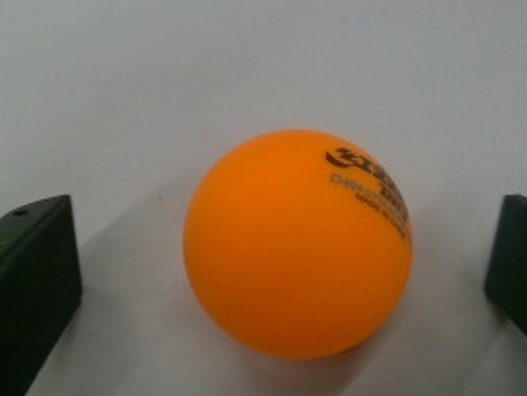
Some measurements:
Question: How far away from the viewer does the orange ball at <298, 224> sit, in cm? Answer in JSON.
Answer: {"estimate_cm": 6.6}

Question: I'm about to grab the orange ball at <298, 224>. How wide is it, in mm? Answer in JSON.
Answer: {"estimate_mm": 37}

